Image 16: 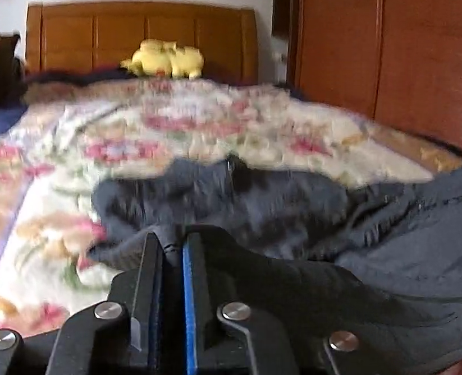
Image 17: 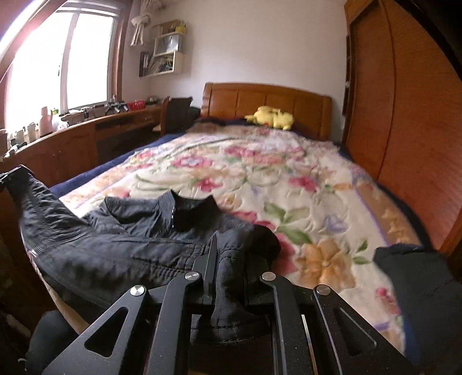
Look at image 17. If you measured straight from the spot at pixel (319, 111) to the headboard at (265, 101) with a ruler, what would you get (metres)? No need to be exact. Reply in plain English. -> My estimate is 0.6 metres.
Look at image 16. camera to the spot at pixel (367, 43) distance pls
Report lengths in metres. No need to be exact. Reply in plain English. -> Looks like 1.3 metres.
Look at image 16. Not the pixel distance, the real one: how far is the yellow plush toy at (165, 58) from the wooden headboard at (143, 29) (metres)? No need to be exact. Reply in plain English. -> About 0.3 metres apart.
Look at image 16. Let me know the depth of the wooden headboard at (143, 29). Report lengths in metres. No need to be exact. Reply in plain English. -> That's 1.8 metres.
